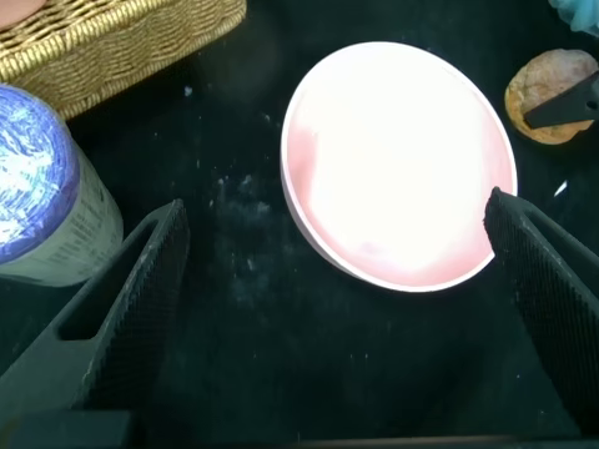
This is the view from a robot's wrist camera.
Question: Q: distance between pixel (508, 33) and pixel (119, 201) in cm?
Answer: 36.9 centimetres

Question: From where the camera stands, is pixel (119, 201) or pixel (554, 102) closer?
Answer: pixel (119, 201)

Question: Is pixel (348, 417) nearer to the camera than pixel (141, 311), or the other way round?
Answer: pixel (141, 311)

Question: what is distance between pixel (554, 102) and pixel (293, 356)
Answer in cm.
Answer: 26.1 centimetres

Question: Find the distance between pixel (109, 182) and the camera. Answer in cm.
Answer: 25.1 centimetres

